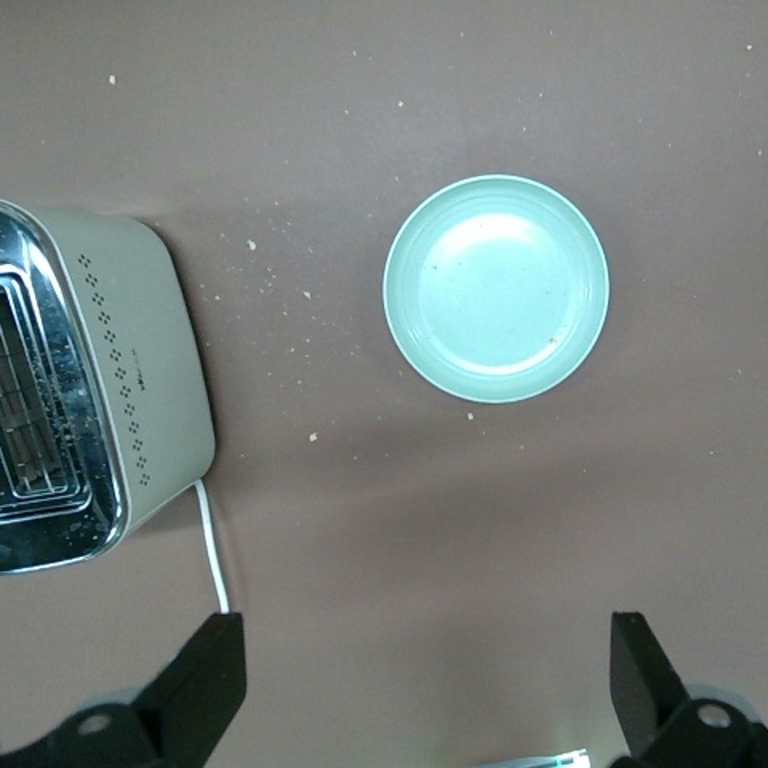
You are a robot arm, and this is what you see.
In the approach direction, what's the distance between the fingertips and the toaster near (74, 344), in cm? 23.6 centimetres.
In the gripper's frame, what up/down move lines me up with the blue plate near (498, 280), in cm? Up by 12.6 centimetres.
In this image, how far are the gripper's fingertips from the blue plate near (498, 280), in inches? 16.9 inches.
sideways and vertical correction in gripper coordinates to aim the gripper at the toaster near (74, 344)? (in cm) Left by 24.2 centimetres and up by 7.1 centimetres.
